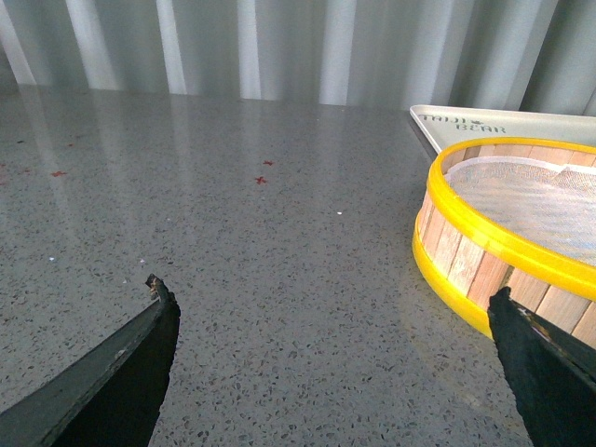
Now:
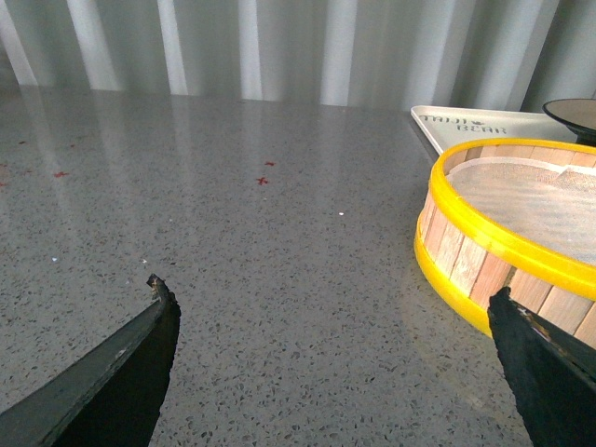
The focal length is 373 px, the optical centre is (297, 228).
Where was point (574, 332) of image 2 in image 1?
[571, 331]
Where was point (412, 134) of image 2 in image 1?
[410, 133]
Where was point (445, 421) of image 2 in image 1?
[442, 420]
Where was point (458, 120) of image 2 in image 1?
[457, 119]
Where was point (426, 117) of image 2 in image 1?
[425, 117]
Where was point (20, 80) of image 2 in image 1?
[19, 79]
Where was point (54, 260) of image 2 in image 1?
[51, 259]
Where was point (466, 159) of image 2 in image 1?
[464, 158]
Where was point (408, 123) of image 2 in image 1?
[407, 122]
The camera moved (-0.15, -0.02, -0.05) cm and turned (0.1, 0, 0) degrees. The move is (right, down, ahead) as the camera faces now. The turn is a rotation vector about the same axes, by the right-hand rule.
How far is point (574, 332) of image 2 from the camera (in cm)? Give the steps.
Same point in image 1: (571, 331)
Lens distortion: small
Without the rotation = (571, 331) rotated by (-0.1, 0, 0) degrees = (571, 332)
Parallax in x = 571 - 574 = -3 px, too small to triangulate
Estimated depth ~ 20.0 cm
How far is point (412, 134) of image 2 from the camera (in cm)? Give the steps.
Same point in image 1: (410, 133)
Lens distortion: small
Without the rotation = (410, 133) rotated by (-0.1, 0, 0) degrees = (410, 134)
Parallax in x = 410 - 412 = -2 px, too small to triangulate
Estimated depth ~ 57.3 cm
